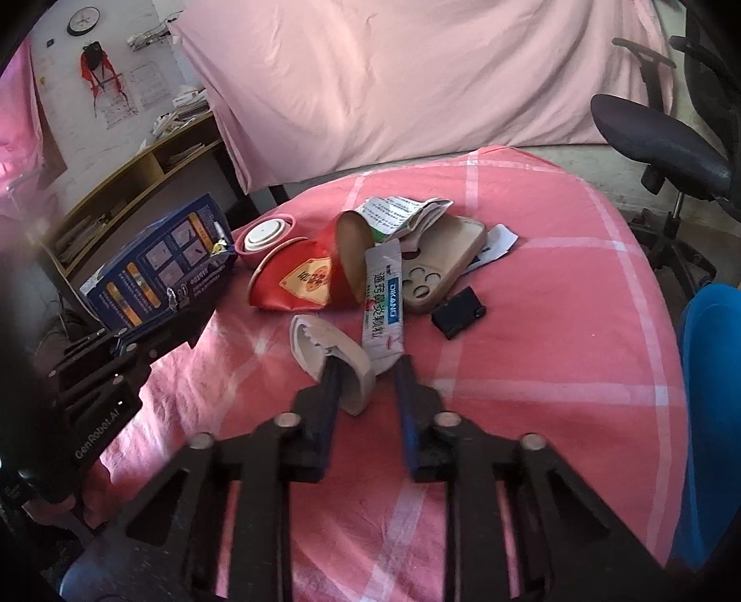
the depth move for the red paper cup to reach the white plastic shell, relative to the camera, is closer
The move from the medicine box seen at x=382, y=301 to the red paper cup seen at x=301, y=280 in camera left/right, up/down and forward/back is 4.8 centimeters to the left, 1.2 centimeters up and 2.5 centimeters forward.
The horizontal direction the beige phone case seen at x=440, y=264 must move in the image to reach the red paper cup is left.
